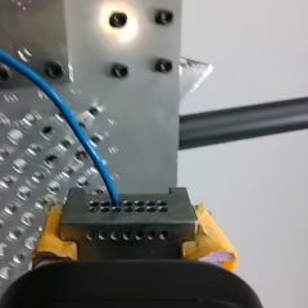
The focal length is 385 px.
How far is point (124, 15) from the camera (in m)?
0.23
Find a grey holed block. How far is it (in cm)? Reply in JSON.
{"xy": [127, 225], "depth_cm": 11.8}
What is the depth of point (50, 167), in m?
0.26
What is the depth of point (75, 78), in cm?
23.9
